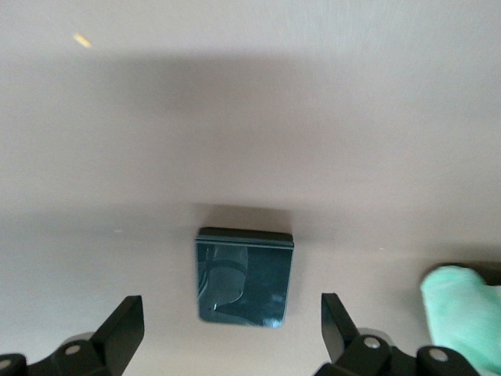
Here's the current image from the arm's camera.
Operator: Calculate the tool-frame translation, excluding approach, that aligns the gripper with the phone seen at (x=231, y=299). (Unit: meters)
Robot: Left by 0.006 meters, down by 0.040 meters
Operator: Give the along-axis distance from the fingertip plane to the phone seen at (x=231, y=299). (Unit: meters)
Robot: Approx. 0.080 meters
